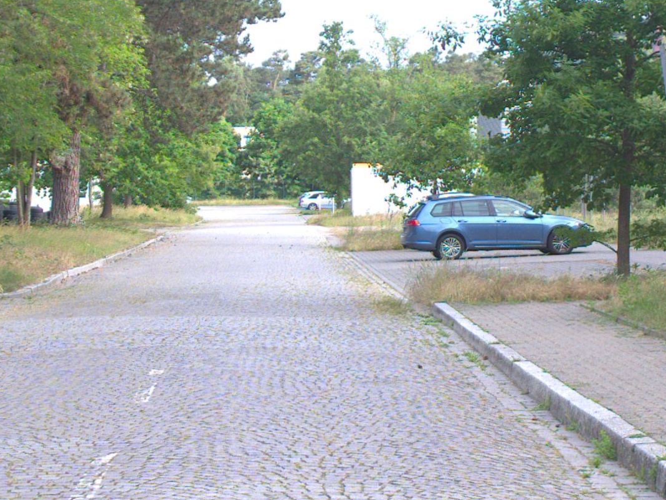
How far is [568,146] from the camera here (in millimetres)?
28555

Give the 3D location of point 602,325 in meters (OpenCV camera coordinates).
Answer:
(2.90, 0.80, 22.97)

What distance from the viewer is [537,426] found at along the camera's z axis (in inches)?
591

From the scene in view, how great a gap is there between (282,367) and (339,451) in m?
6.12

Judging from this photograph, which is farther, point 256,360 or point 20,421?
point 256,360

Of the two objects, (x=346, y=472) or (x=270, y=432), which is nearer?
(x=346, y=472)

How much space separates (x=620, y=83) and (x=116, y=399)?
14.0m

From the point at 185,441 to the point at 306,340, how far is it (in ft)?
31.1

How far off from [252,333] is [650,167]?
348 inches

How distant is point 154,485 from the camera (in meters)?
11.2

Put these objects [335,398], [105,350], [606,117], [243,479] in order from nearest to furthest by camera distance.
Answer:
[243,479] → [335,398] → [105,350] → [606,117]

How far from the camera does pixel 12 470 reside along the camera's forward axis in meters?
11.8

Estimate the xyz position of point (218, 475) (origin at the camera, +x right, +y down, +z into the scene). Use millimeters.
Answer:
(-622, 1218, 11593)

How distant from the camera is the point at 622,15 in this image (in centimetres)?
2909

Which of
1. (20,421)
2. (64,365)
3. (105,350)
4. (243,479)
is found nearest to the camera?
(243,479)

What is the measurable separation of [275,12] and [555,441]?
60.1 meters

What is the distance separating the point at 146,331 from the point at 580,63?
30.0 ft

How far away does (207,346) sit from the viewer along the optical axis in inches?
832

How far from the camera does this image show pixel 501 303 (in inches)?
1062

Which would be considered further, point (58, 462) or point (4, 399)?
point (4, 399)

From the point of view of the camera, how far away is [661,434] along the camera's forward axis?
13.0 meters

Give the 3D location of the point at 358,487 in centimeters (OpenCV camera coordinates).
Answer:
(13, 123, 1118)

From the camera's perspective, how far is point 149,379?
17.4m
